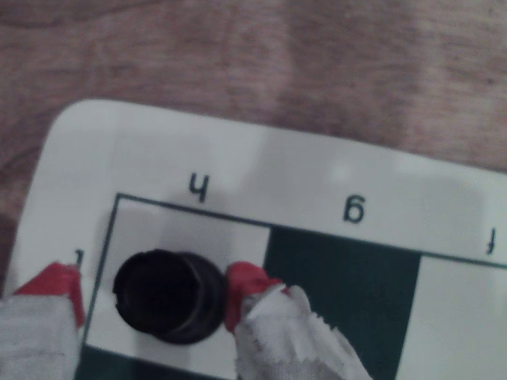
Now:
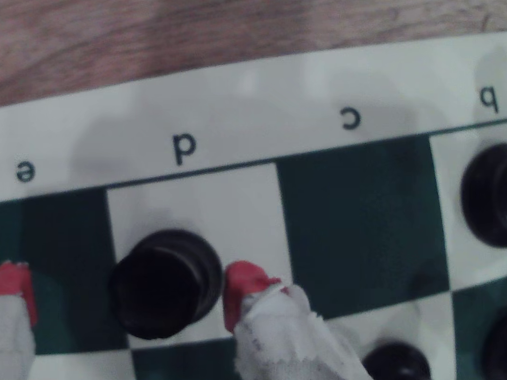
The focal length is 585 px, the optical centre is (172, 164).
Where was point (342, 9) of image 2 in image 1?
out of view
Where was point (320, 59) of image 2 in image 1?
out of view
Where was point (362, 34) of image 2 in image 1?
out of view
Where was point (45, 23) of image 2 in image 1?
out of view
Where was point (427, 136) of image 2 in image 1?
out of view
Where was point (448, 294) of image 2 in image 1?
out of view
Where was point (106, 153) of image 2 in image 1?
out of view
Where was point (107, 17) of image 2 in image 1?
out of view
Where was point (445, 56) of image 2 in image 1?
out of view
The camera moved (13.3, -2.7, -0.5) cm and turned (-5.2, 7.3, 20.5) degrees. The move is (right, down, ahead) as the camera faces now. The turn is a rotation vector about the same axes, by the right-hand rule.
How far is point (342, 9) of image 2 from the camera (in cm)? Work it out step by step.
In image 1: out of view, so can't triangulate
Depth: about 12.8 cm
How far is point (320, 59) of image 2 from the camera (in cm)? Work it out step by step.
In image 1: out of view, so can't triangulate
Depth: about 12.6 cm
